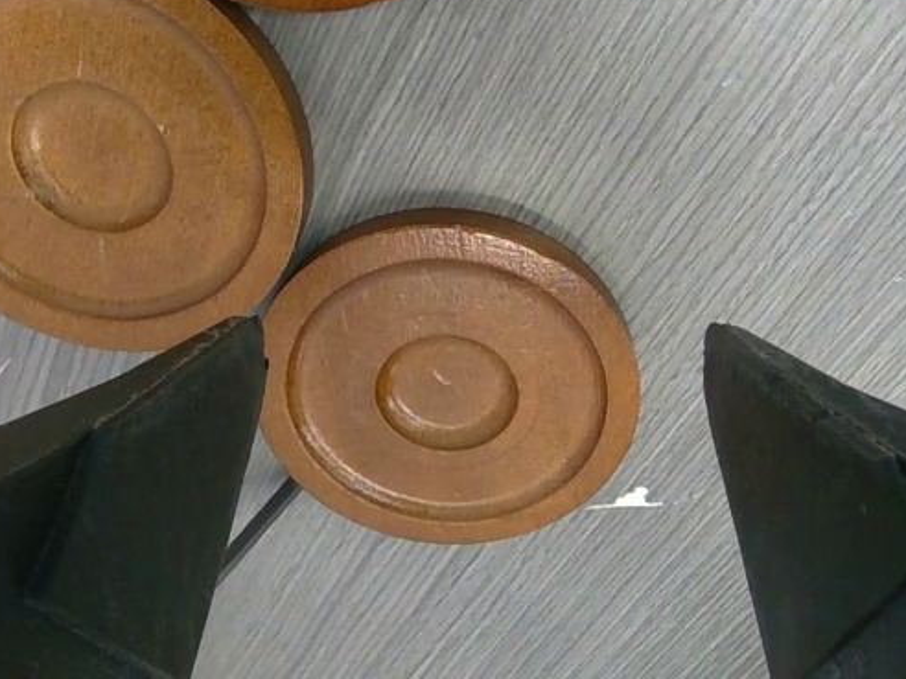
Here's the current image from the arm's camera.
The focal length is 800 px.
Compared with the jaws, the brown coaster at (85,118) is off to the left.
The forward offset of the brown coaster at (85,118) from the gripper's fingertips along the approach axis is 7 cm.
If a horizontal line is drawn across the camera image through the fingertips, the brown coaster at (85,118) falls above it.
